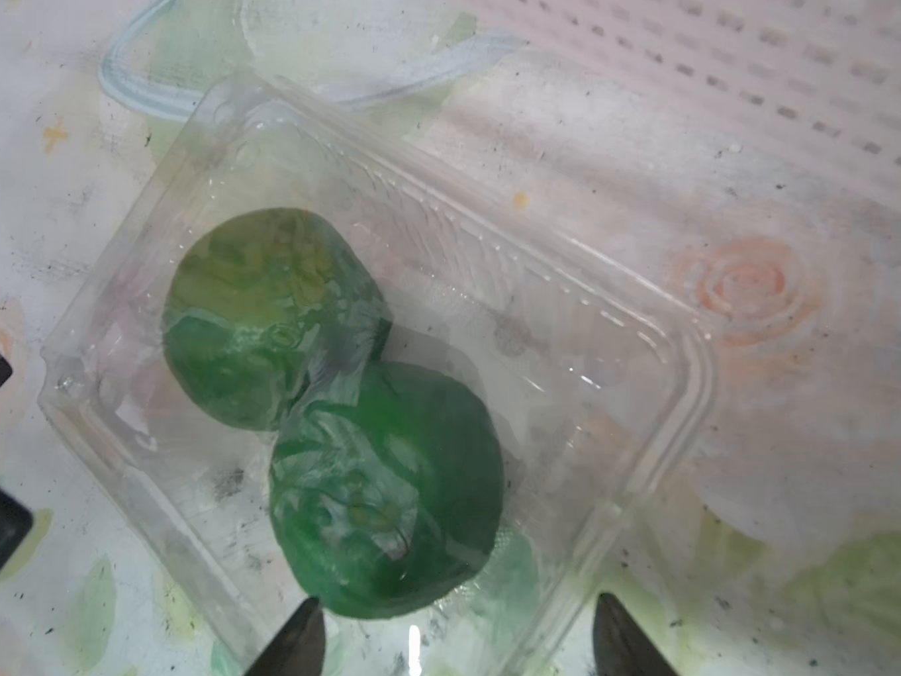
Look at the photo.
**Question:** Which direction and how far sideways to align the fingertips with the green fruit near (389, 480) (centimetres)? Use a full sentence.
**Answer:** For the fingers to line up with the green fruit near (389, 480), the hand should shift 1.9 cm left.

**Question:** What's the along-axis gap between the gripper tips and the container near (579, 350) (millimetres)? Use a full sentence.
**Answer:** The container near (579, 350) lies ahead of the gripper tips, along the gripper axis, by 86 mm.

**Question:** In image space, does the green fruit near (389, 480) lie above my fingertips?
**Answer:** Yes.

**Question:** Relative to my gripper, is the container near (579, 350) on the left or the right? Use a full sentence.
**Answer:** For alignment with the container near (579, 350), the direction of travel is right.

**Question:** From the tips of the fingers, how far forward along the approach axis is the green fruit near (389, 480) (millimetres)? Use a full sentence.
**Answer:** In the pointing direction, the distance still to close between the jaws and the green fruit near (389, 480) is 31 mm.

